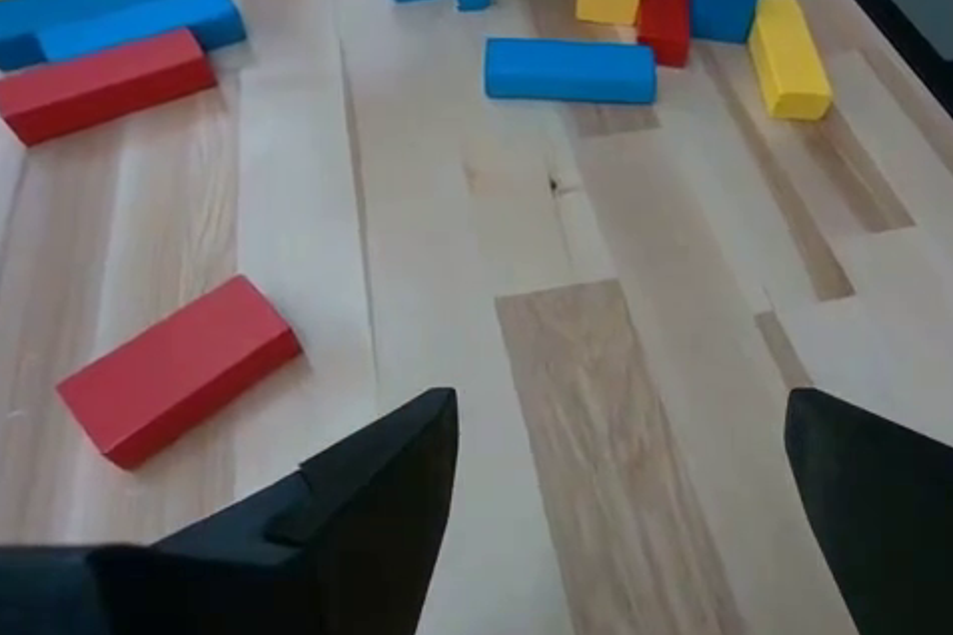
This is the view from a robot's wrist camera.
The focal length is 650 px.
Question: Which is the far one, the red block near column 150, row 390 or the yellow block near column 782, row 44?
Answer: The yellow block

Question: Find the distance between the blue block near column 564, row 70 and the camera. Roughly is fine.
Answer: 280 millimetres

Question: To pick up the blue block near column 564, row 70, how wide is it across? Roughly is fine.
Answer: 26 millimetres

